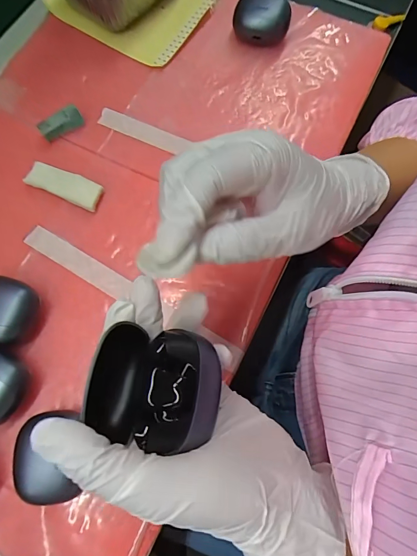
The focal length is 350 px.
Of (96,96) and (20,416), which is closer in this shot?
(20,416)

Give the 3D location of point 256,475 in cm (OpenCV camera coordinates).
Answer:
(2.1, 8.4, 15.0)

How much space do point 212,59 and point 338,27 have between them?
140mm

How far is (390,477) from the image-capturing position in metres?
0.138

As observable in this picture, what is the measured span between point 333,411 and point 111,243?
218mm

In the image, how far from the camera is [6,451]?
257 millimetres

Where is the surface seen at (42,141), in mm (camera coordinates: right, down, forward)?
(-155, -128, 328)

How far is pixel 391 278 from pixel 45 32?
414 millimetres

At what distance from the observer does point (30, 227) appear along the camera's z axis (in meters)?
0.307

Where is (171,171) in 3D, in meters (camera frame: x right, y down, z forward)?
(-0.018, -0.052, 0.169)

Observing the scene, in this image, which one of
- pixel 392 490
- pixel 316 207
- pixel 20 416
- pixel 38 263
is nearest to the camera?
pixel 392 490

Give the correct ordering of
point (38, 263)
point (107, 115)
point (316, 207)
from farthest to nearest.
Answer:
point (107, 115), point (38, 263), point (316, 207)

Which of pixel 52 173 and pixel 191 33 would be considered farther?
pixel 191 33

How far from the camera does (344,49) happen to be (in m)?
0.366

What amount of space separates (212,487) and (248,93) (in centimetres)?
34.1

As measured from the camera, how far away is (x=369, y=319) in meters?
0.178

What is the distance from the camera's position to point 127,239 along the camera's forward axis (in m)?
0.304

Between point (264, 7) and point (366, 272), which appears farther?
point (264, 7)

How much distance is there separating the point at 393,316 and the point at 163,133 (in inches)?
10.40

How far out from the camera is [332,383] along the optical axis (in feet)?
0.592

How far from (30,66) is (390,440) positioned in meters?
0.435

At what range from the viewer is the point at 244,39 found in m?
0.361

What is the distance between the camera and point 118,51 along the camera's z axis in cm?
36.3
